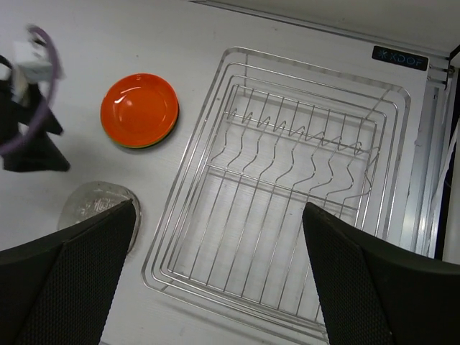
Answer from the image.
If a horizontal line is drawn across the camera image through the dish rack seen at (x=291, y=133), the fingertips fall below it.
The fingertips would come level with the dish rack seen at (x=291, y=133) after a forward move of 33 cm.
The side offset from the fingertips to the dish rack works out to 12 cm to the right.
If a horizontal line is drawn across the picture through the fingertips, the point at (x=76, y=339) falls below it.
